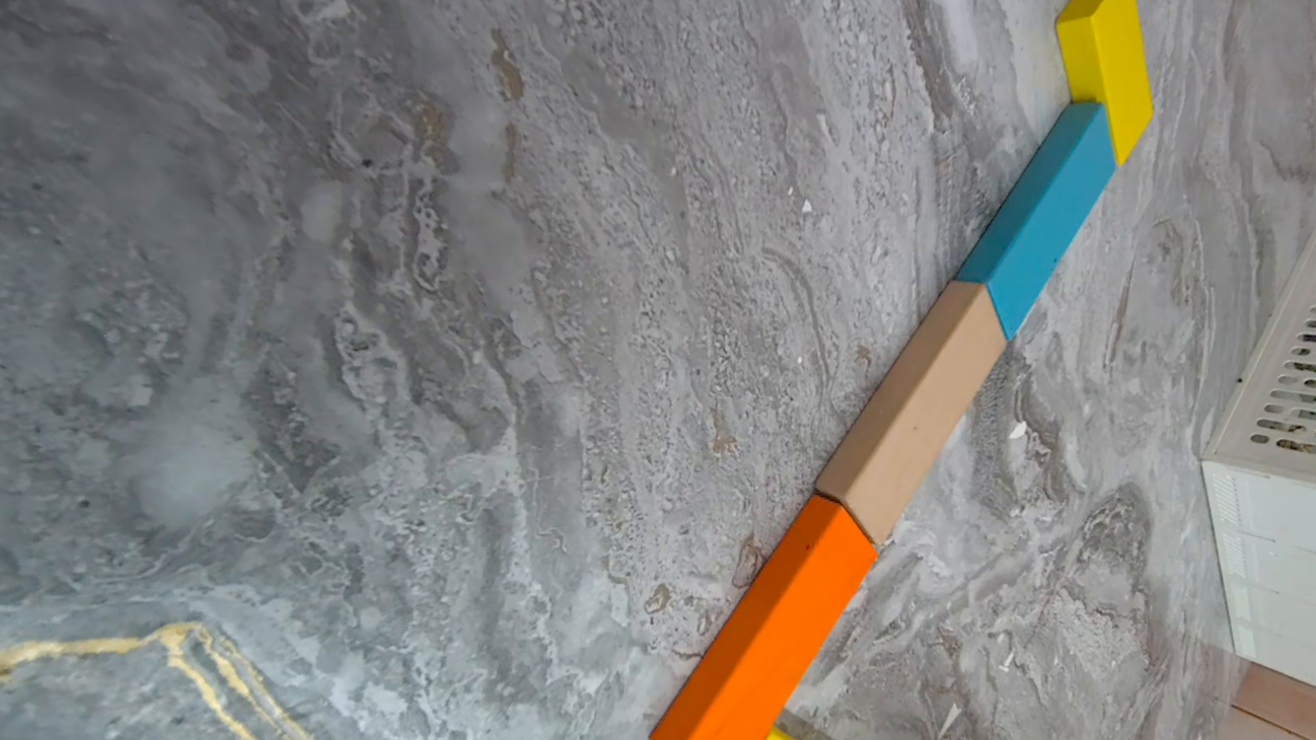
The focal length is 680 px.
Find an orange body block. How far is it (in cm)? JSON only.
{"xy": [733, 697], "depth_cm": 20.3}
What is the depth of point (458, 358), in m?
0.146
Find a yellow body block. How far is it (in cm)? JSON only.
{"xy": [1098, 25], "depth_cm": 24.7}
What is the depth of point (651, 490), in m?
0.185
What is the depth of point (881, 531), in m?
0.230
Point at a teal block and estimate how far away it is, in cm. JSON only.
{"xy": [1057, 191], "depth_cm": 25.3}
